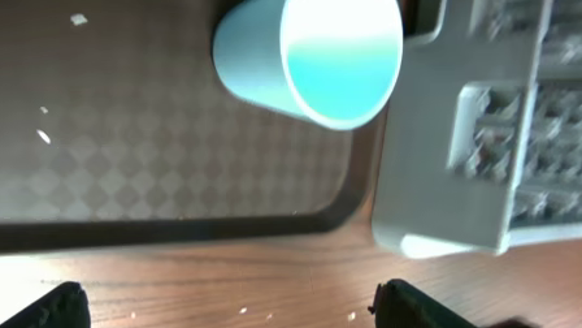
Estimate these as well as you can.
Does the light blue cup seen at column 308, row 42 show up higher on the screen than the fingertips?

Yes.

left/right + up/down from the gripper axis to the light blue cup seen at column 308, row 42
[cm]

Go 4.8 cm to the right and 2.1 cm up.

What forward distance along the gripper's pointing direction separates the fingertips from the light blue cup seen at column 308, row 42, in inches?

Roughly 7.3 in ahead of the tips.

